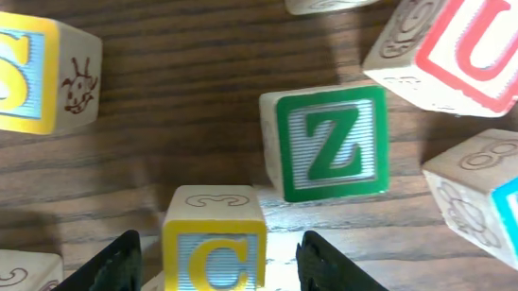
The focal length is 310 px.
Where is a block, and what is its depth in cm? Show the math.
Pixel: (23, 60)
Edge pixels: (11, 129), (24, 15)
Apparent size = √((24 - 11)² + (129 - 15)²) = 115 px
True size ≈ 3.0 cm
Distance from the camera = focal length · true size / apparent size = 310 · 3.0 / 115 = 8.1 cm
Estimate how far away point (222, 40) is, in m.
0.11
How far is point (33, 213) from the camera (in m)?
0.12
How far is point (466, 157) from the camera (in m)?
0.10
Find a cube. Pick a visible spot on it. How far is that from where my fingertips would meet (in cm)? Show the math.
Where the fingertips would meet: at (214, 248), depth ≈ 9.5 cm
Cube: at (323, 122), depth ≈ 8.1 cm
Forward = object depth - fingertip depth = 8.1 - 9.5 = -1.4 cm
Right of the fingertips ≈ 2.9 cm
Down from the fingertips ≈ -3.8 cm
Total distance = √(forward² + right² + down²) = √((-1.4)² + 2.9² + (-3.8)²) = 5.0 cm
